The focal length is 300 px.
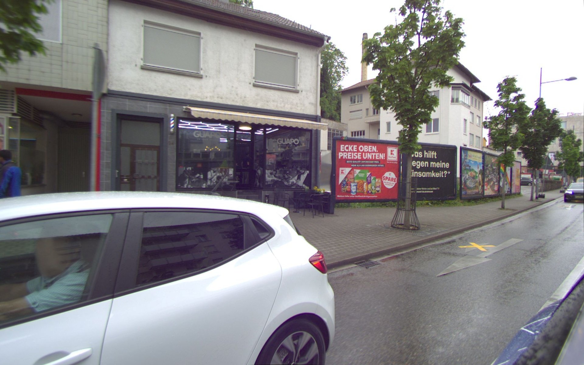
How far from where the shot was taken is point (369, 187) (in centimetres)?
1397

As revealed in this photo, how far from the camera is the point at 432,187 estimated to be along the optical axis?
15414mm

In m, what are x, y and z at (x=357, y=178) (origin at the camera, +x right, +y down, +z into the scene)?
(3.15, -0.03, 13.73)

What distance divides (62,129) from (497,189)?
1006 inches

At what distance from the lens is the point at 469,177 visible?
1688 centimetres

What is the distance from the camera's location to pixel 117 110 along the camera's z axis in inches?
382

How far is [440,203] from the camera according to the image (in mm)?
15760

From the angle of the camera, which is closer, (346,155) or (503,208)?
(346,155)

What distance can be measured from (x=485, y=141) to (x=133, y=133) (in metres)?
73.9

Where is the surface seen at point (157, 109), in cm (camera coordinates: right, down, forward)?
(-445, -225, 1025)

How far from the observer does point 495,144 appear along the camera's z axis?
52.3ft

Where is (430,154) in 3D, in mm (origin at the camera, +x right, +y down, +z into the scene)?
(7249, -1174, 15371)

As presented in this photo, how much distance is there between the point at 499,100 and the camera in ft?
51.2

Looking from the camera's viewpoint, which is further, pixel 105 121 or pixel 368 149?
pixel 368 149

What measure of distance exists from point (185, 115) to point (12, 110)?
196 inches

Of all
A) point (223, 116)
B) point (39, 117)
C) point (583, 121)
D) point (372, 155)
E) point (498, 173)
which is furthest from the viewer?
point (583, 121)

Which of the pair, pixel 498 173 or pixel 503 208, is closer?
pixel 503 208

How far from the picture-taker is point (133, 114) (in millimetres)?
10023

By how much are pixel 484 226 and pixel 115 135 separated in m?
12.5

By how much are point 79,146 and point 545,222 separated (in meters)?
19.0

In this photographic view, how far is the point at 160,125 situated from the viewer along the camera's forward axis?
34.7ft

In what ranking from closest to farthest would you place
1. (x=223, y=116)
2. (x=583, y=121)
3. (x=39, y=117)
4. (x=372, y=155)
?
(x=223, y=116), (x=39, y=117), (x=372, y=155), (x=583, y=121)

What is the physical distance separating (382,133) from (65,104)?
46.6m
